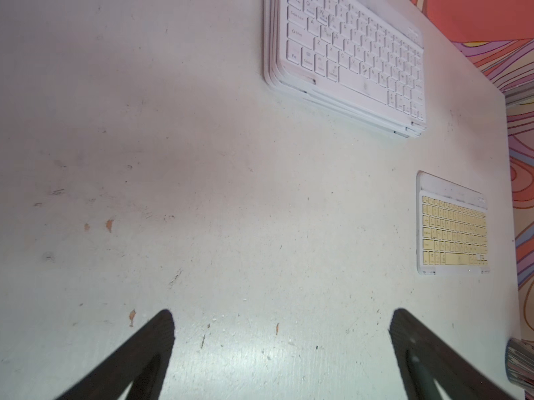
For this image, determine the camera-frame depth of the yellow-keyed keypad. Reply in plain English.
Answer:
About 15.3 inches from the camera.
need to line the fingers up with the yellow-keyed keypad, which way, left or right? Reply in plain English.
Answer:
My answer: right.
